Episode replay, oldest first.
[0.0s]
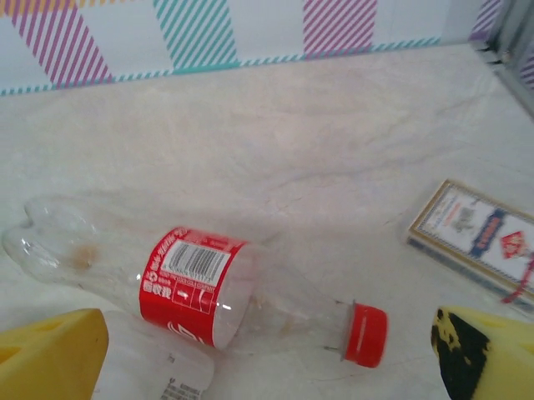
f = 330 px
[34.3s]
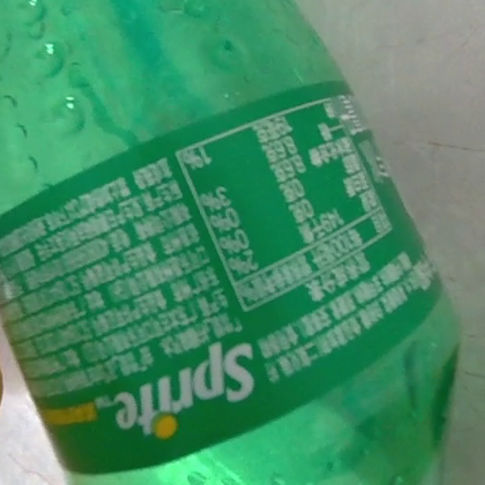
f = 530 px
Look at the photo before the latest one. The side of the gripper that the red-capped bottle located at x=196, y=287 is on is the left.
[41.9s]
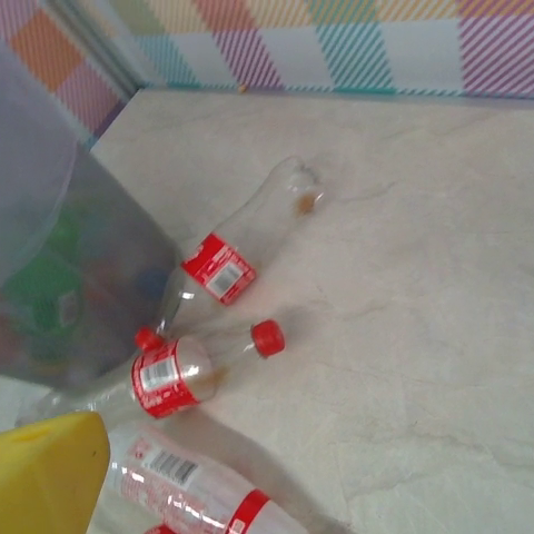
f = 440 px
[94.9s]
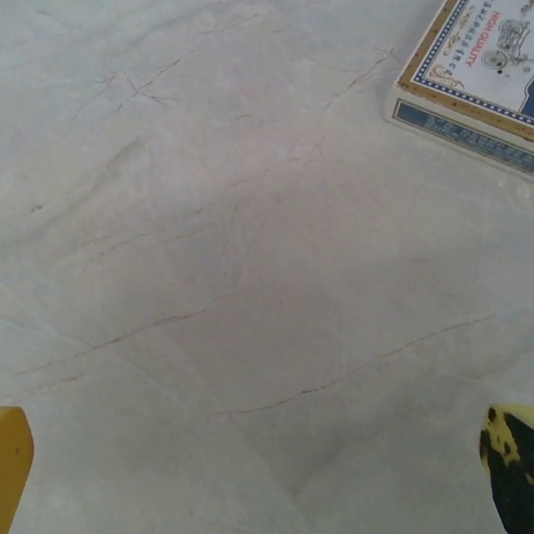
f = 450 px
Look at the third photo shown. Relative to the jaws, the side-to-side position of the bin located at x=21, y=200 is 8.0 inches to the left.
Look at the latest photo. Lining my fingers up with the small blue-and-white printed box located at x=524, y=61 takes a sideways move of 3.4 inches to the right.
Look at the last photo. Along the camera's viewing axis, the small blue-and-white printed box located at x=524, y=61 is 5.7 inches out.
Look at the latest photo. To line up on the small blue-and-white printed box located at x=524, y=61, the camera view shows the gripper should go up.
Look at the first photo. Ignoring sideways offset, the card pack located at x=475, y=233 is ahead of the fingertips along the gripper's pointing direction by 4.7 inches.
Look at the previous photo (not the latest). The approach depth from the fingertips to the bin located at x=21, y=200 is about 8.5 inches.
